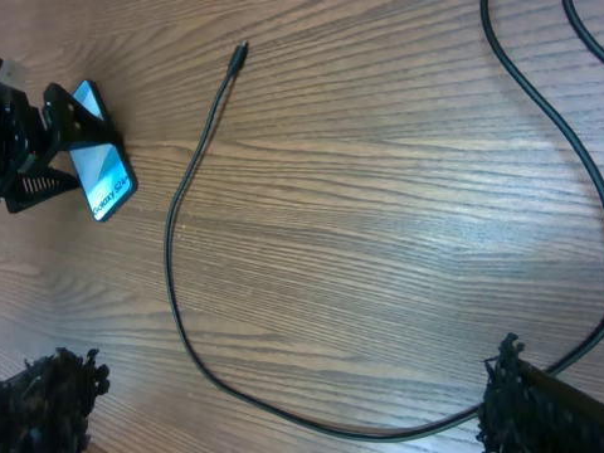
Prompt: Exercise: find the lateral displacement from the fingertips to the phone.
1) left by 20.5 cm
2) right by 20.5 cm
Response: 1

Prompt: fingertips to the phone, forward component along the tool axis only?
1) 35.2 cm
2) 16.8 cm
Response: 1

